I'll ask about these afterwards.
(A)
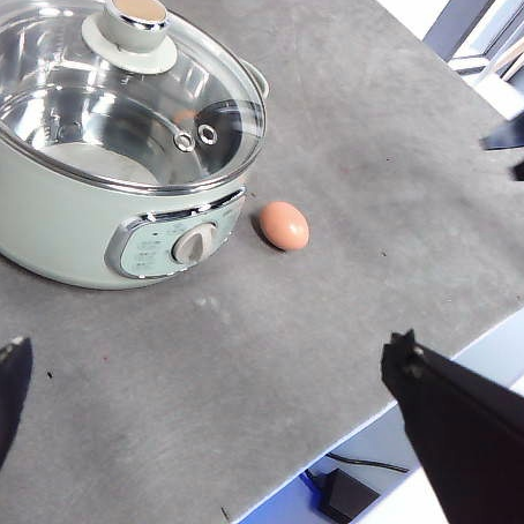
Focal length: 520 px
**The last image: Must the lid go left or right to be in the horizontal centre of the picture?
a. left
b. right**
b

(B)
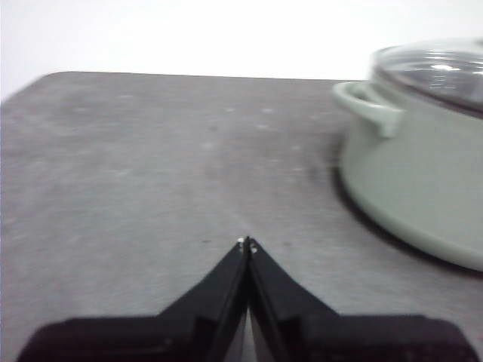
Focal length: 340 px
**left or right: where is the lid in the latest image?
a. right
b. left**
a

